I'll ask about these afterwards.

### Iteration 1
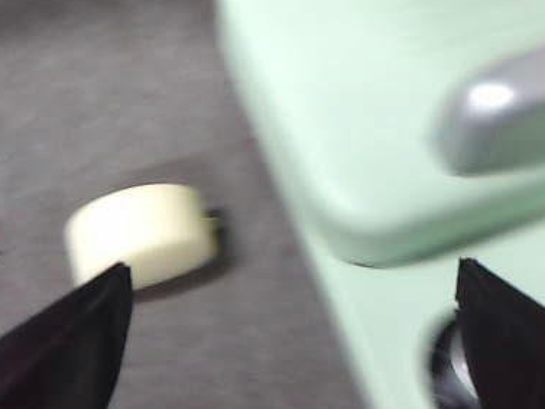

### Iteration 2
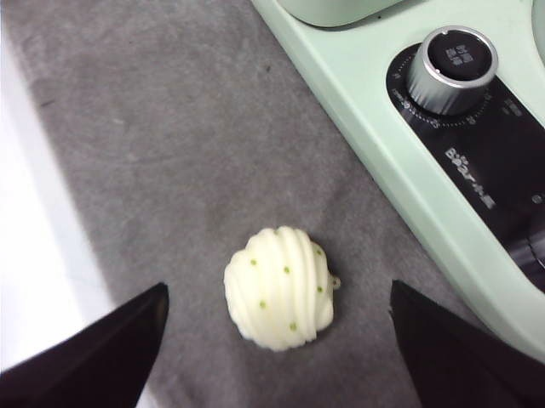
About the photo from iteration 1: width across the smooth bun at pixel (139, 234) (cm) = 5
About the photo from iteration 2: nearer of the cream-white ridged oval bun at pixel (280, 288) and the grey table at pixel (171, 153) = cream-white ridged oval bun
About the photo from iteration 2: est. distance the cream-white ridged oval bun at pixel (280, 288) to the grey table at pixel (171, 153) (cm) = 11
